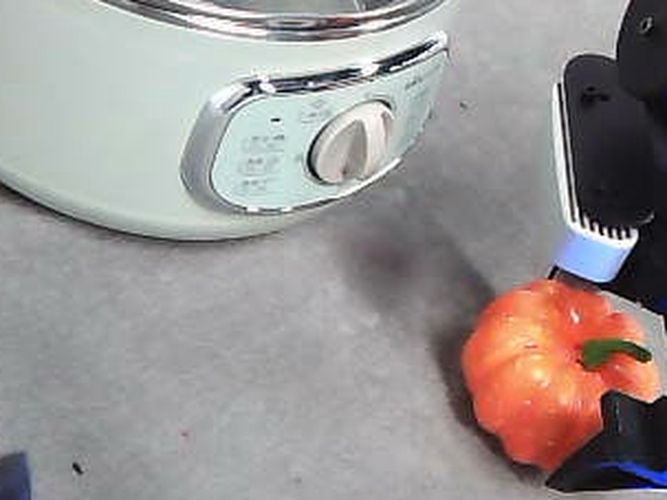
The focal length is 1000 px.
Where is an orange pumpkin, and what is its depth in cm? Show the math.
Pixel: (547, 349)
Opposite edges: (478, 418), (622, 315)
Span in pixels = √((622 − 478)² + (418 − 315)²) = 177 px
True span ≈ 7.5 cm
Distance from the camera = focal length × true span / span in pixels = 1000 × 7.5 / 177 = 42.4 cm
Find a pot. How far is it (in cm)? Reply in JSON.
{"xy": [249, 40], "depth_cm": 34.1}
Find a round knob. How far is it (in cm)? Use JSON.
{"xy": [351, 146], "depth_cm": 39.4}
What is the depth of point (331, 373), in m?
0.43
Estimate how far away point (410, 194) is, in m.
0.51
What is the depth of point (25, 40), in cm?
35.3
